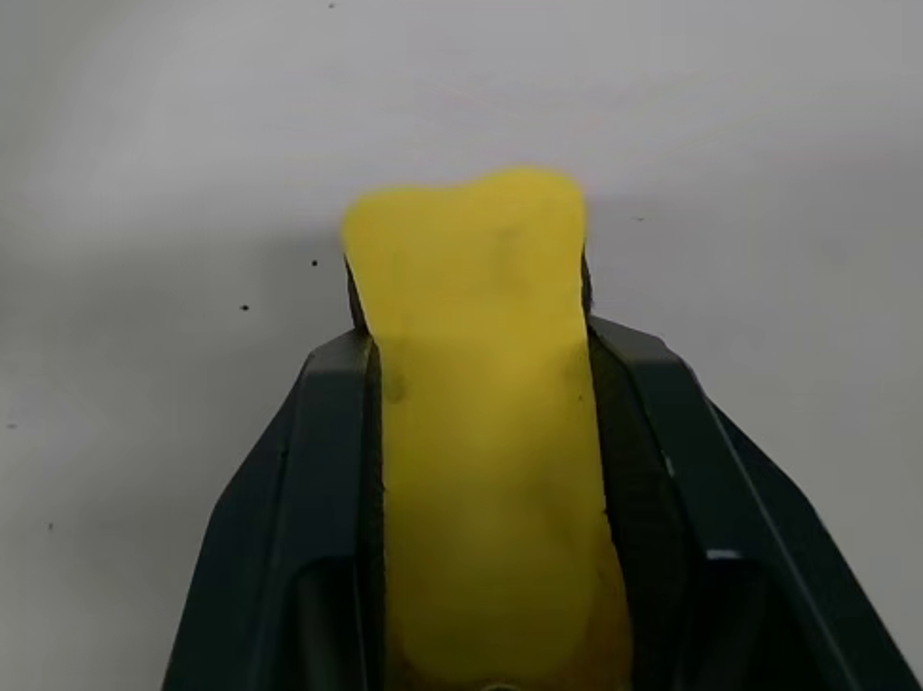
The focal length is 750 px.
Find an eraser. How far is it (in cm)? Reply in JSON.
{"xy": [479, 452], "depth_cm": 8.5}
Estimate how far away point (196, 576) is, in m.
0.062
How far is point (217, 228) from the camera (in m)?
0.136
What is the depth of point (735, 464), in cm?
6.7
